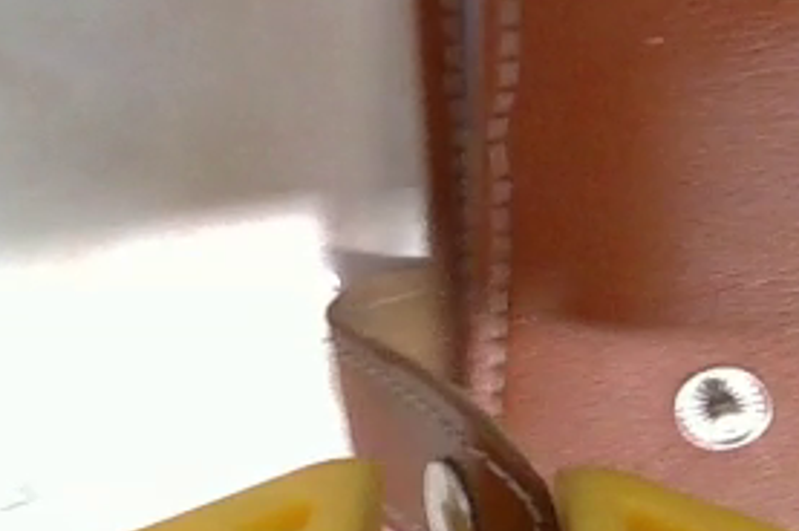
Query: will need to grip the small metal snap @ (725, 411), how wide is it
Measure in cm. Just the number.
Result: 1.0
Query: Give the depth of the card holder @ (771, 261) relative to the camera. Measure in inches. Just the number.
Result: 4.5
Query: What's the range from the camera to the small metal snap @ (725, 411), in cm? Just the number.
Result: 11.9
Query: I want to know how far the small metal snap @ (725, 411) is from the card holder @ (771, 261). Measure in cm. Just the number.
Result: 1.8
